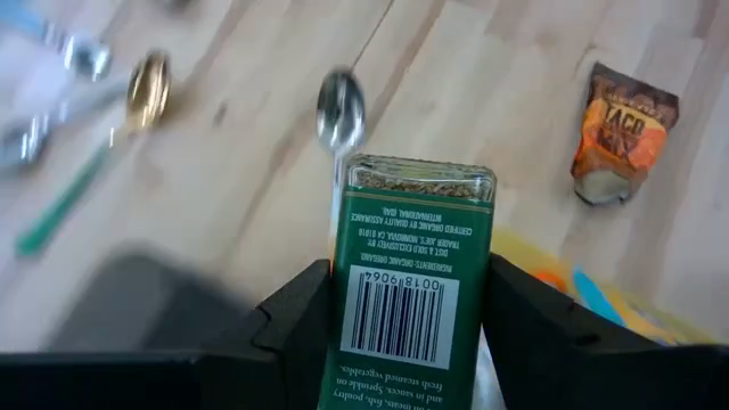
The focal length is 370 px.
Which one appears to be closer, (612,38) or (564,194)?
(564,194)

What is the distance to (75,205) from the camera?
1.025 ft

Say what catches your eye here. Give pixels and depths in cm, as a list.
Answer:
- green spice jar [416, 273]: 9.3 cm

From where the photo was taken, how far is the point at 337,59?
0.33 meters

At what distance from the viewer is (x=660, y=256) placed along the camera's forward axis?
290 millimetres

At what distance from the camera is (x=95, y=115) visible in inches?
12.96

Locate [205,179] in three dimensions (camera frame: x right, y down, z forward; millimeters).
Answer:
(-138, -25, 314)

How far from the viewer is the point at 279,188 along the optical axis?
1.018 feet

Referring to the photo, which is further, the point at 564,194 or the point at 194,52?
the point at 194,52

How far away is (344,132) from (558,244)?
0.19m

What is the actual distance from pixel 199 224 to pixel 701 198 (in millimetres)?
412

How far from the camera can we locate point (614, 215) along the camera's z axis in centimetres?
29.7

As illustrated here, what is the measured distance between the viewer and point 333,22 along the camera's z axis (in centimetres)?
34.0

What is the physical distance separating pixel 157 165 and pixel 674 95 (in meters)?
0.45

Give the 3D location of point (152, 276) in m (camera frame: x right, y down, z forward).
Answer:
(-0.176, 0.055, 0.298)

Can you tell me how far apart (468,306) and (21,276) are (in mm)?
377

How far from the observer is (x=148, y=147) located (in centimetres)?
32.1

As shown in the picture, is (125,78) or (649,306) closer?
(649,306)
